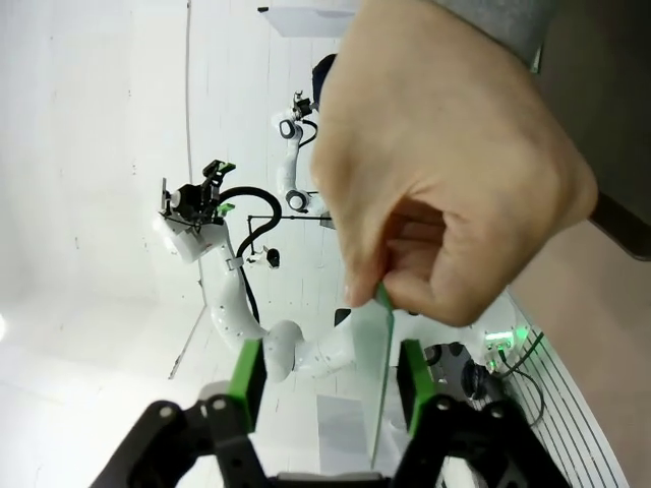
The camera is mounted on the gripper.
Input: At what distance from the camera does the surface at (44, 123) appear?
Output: 2.82 metres
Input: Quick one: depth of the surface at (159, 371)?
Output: 2.92 metres
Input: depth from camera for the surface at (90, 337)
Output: 3.13 metres
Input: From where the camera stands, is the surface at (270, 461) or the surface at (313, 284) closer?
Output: the surface at (270, 461)
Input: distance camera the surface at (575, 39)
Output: 0.23 metres
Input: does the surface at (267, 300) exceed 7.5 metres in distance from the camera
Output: no
